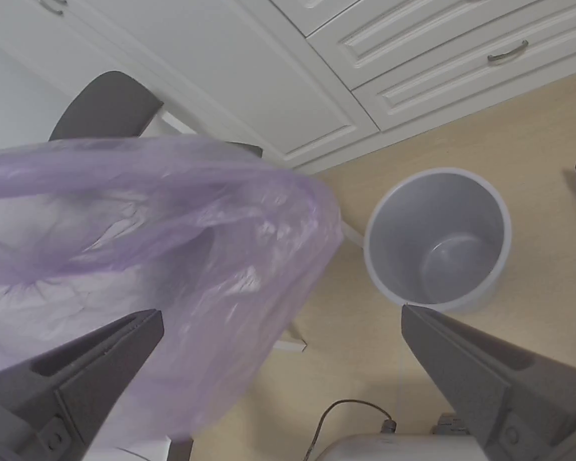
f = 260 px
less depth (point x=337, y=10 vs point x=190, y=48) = point x=337, y=10
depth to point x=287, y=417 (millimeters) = 654
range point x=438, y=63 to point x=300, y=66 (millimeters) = 341
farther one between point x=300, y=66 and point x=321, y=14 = point x=300, y=66
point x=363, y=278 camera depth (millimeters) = 684
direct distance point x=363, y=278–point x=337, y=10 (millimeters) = 642
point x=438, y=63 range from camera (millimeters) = 482
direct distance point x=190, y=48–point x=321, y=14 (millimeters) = 343
